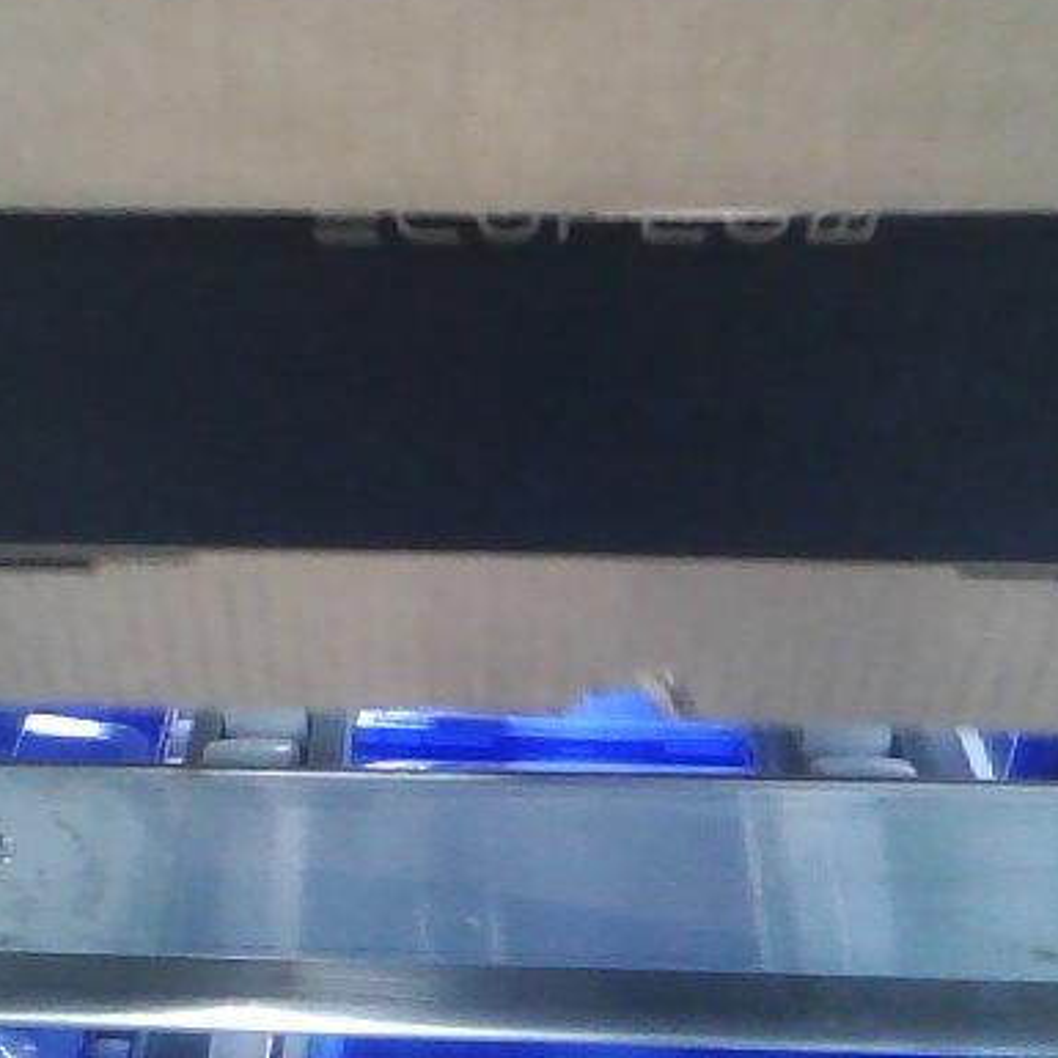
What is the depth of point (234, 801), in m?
0.30
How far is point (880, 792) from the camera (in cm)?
29.2
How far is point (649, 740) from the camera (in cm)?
81.7
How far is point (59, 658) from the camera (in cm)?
26.0
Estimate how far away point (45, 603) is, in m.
0.25
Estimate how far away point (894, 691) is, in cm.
25.6
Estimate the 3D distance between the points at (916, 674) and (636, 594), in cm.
5.7
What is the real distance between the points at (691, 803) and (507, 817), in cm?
4.0
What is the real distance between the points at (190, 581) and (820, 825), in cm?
15.2
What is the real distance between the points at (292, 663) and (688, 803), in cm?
9.9
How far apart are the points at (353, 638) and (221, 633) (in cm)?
2.5
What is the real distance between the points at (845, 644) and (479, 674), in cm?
6.8
